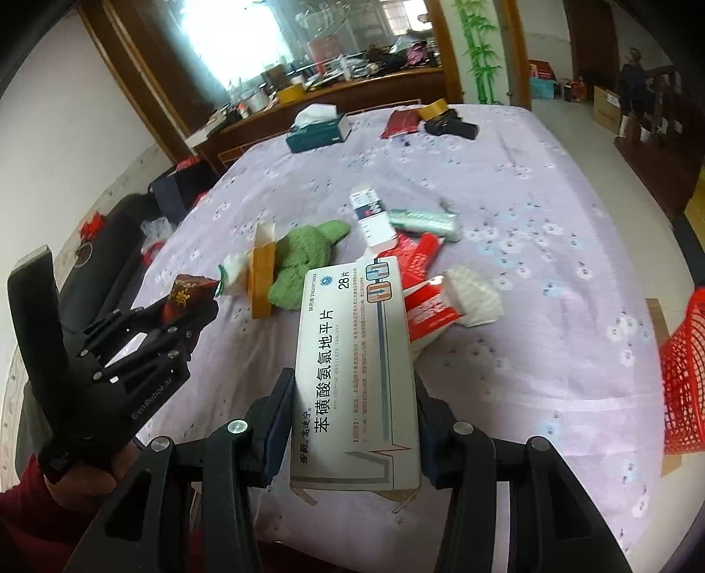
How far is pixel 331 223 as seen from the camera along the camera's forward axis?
1.172ft

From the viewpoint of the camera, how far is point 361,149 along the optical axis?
49.9 cm

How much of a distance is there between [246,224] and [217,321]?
8.46 inches

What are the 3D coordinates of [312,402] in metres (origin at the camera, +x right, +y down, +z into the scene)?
(-0.013, 0.037, 0.098)

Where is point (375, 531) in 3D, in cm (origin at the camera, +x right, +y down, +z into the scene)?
(2.2, 17.5, 15.3)

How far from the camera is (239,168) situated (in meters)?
0.694

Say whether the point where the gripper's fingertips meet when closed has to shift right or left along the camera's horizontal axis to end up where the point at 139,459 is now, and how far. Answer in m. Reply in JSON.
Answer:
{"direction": "left", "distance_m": 0.063}

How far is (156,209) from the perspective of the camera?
3.544ft

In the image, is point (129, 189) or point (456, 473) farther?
point (129, 189)

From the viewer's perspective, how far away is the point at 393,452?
0.264 feet

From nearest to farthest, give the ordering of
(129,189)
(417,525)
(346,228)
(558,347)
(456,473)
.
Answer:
(456,473) → (417,525) → (558,347) → (346,228) → (129,189)

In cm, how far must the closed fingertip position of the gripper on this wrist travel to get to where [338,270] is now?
5.4

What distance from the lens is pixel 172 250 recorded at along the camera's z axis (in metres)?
0.539

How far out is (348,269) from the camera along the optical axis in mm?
133

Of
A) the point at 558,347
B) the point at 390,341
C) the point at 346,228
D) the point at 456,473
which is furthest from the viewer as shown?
the point at 346,228

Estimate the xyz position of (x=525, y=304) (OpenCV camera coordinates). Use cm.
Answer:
(17.0, 0.0, 22.0)

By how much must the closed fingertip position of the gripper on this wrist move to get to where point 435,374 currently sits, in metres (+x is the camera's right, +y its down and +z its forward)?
(0.074, 0.024, 0.089)

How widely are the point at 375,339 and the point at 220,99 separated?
1.532 m

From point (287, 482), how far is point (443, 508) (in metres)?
0.134

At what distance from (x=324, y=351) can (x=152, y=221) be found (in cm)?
140.1

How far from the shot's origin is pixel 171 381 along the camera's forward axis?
0.398 ft

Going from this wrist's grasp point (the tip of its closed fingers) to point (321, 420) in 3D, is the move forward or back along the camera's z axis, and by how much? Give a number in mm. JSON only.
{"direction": "back", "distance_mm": 36}

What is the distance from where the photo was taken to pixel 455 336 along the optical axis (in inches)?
9.12

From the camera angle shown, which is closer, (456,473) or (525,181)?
(456,473)

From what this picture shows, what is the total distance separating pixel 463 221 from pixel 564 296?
0.155 meters

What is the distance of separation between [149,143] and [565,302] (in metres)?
2.048
